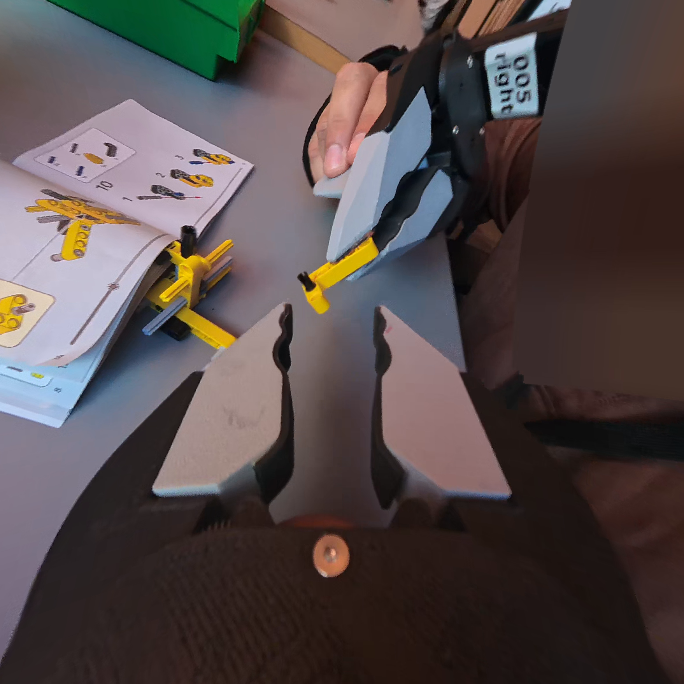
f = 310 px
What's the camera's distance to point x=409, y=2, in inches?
~36.3 inches
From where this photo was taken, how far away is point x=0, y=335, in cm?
~10.8 centimeters
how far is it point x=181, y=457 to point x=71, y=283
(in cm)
~10.6 centimeters
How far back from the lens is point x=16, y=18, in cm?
~23.1 centimeters
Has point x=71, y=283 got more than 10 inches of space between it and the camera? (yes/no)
no
